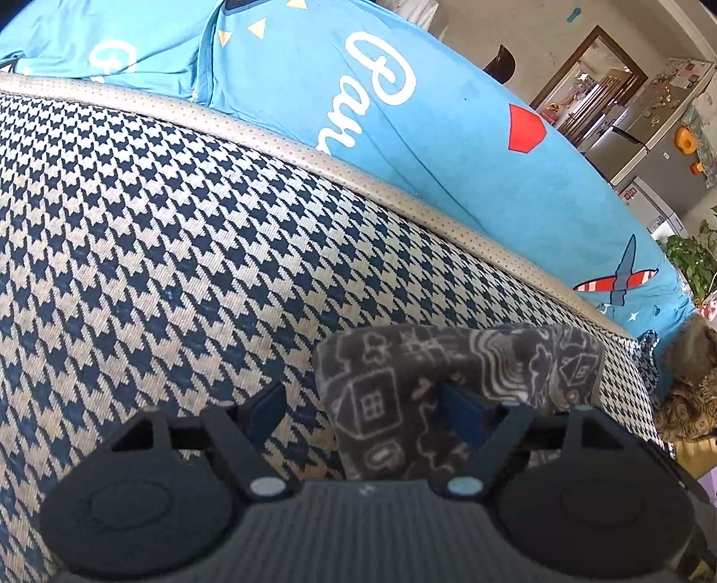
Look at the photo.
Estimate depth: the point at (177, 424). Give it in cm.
Roughly 7.9 cm.
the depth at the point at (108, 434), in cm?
The point at (108, 434) sits about 12.1 cm away.
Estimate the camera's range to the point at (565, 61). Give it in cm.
The camera is 245.5 cm from the point at (565, 61).
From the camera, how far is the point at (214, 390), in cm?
16.4 cm, roughly.
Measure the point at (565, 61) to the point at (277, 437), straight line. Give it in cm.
Somewhere around 432.5 cm.
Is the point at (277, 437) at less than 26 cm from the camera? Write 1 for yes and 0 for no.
1
